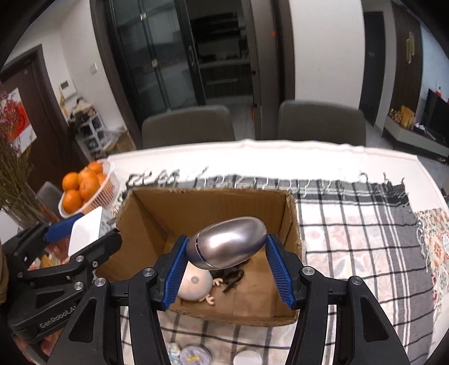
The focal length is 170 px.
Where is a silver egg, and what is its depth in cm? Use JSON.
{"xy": [226, 243], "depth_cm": 9.3}
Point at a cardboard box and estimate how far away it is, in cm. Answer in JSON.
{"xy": [153, 217], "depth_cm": 29.1}
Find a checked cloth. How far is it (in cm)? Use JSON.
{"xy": [357, 228], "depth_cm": 29.1}
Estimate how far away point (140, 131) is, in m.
1.60
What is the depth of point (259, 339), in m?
0.20
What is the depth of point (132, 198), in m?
0.24
